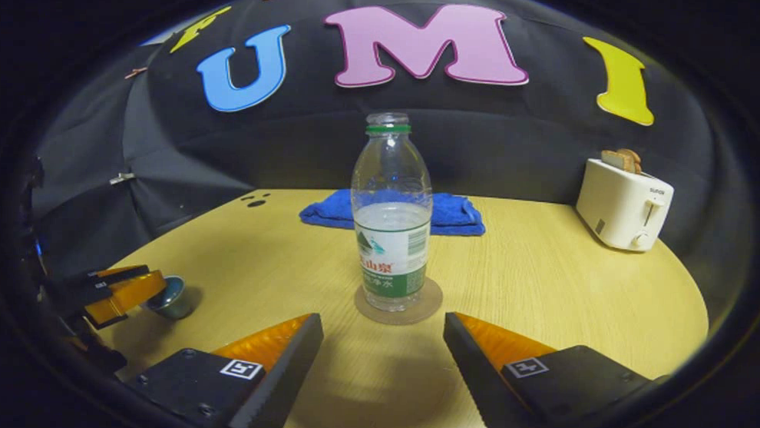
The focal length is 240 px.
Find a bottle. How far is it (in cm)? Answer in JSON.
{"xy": [391, 213], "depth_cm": 18.0}
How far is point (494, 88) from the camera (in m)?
0.35
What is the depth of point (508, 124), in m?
0.40
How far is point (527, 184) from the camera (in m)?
0.47
